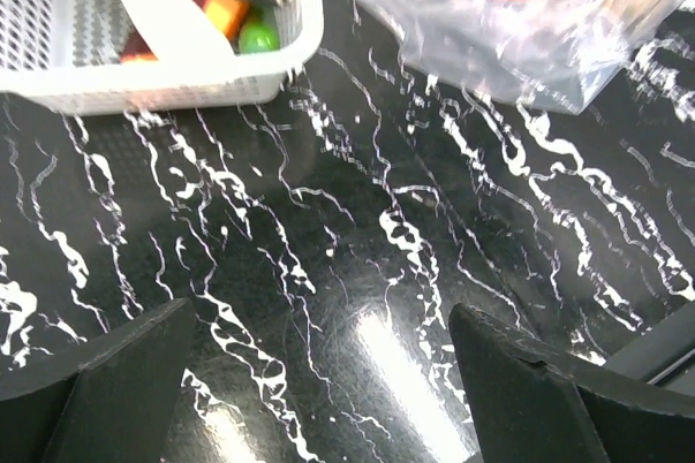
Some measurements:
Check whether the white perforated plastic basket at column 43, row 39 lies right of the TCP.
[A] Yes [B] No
[B]

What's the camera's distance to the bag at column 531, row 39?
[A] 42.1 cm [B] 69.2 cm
[A]

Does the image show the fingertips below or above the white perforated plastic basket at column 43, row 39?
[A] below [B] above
[A]

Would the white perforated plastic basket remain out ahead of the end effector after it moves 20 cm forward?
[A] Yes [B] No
[A]

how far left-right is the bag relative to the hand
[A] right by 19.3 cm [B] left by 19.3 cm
[A]

